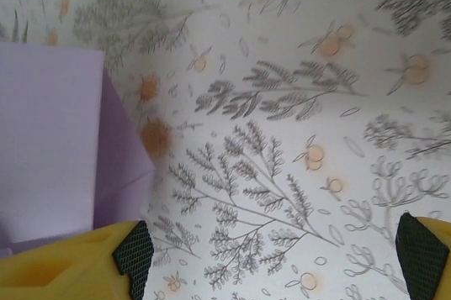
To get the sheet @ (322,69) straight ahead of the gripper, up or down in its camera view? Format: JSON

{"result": "up"}

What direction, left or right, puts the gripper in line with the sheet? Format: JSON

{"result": "right"}

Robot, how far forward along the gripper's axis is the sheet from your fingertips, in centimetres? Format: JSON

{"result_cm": 10.7}

